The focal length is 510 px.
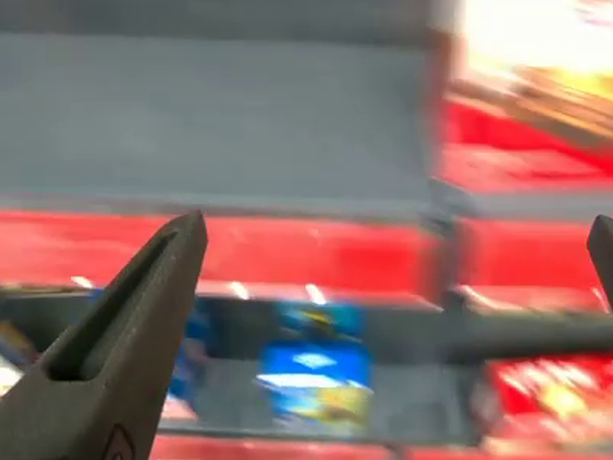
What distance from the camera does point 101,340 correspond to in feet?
0.292

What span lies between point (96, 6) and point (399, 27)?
0.695ft

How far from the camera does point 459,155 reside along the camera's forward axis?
22.4 centimetres

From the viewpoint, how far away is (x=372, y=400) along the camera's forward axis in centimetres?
60.8

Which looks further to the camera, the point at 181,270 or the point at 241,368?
the point at 241,368

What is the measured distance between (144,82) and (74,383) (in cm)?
27.0

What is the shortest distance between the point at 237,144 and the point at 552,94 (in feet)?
0.518

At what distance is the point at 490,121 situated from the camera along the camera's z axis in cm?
20.7

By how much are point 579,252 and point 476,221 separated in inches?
2.04

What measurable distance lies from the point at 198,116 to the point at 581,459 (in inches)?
22.10

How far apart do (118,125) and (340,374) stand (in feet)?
1.028

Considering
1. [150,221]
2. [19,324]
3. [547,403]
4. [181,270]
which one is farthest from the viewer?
[19,324]

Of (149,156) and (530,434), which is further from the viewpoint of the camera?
(530,434)

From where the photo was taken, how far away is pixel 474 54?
0.187 metres

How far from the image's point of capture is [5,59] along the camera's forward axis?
343 mm

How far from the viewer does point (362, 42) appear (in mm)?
327

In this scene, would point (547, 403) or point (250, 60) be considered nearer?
point (250, 60)

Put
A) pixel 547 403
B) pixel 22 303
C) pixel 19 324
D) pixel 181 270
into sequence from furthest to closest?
pixel 22 303 → pixel 19 324 → pixel 547 403 → pixel 181 270

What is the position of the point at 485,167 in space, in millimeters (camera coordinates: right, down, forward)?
(84, -29, 228)

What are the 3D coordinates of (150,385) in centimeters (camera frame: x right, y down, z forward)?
(-2.8, 2.8, 9.4)

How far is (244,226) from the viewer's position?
24.4 cm

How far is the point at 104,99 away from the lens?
31.0 centimetres

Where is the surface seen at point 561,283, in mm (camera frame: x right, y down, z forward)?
(126, 26, 236)
